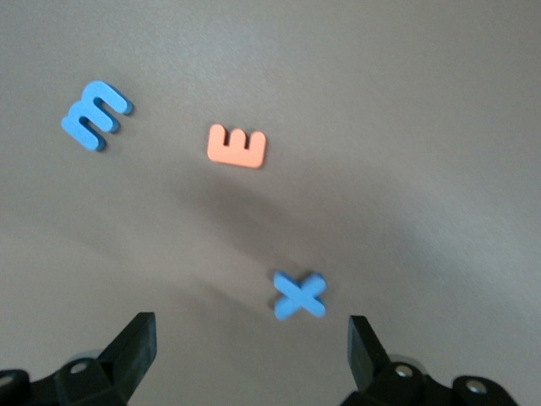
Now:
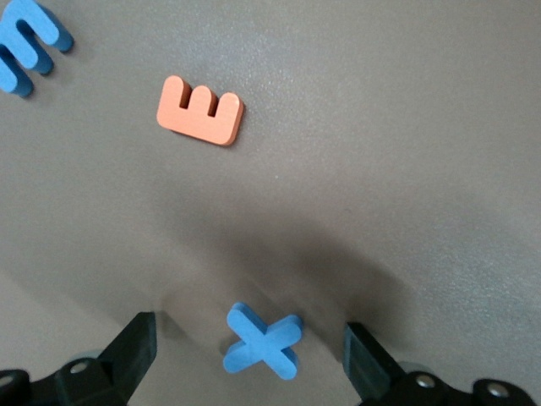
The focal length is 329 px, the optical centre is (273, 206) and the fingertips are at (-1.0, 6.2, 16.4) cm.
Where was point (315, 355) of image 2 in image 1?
[335, 297]
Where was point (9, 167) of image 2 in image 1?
[93, 203]
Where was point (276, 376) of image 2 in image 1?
[312, 316]
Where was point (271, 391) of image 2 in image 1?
[310, 327]
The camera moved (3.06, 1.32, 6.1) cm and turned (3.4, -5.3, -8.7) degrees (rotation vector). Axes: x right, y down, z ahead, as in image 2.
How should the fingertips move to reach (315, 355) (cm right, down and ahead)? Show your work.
Match in image 1: (335, 297)
Lens distortion: small
Without the rotation = (335, 297) rotated by (-3.4, 5.3, 8.7) degrees = (352, 332)
Parallax in x = 352 - 315 = 37 px
Pixels from centre = 352 - 273 = 79 px
Depth = (focal length * move right - pixels from centre * move ahead) / parallax = (329 * 3.06 - 79 * 6.1) / 37 = (1006.74 - 481.9) / 37 = 524.84 / 37 = 14.2 cm
Right of the camera = (x - centre x) * depth / focal length = (315 - 273) * 14.2 / 329 = 1.8 cm
Down from the camera = (y - centre y) * depth / focal length = (355 - 206) * 14.2 / 329 = 6.4 cm
From the fingertips = (right, down, depth) - fingertips = (1.8, 6.4, 14.2) - (-1.0, 6.2, 16.4) = (2.8, 0.2, -2.2) cm
Between the fingers? maybe
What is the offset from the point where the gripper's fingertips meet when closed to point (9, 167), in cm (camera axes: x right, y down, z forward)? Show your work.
Match in image 1: (93, 203)
Lens distortion: small
Without the rotation = (93, 203) rotated by (-3.4, 5.3, 8.7) degrees = (132, 198)
Parallax in x = 132 - 9 = 123 px
Pixels from centre = 132 - 273 = -141 px
Depth = (focal length * move right - pixels from centre * move ahead) / parallax = (329 * 3.06 - (-141) * 6.1) / 123 = (1006.74 - (-860.1)) / 123 = 1866.84 / 123 = 15.2 cm
Right of the camera = (x - centre x) * depth / focal length = (9 - 273) * 15.2 / 329 = -12.2 cm
Down from the camera = (y - centre y) * depth / focal length = (167 - 206) * 15.2 / 329 = -1.8 cm
From the fingertips = (right, down, depth) - fingertips = (-12.2, -1.8, 15.2) - (-1.0, 6.2, 16.4) = (-11.2, -8.0, -1.2) cm
Between the fingers? no
